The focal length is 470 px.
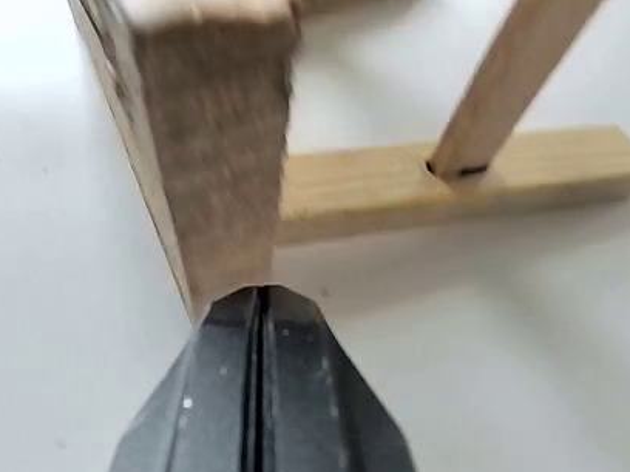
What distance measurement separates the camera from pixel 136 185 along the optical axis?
195 millimetres

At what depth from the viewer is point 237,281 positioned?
0.100 meters

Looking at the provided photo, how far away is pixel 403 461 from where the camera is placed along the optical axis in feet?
0.198

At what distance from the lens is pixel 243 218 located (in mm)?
85

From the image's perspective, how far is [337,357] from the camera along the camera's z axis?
69 millimetres
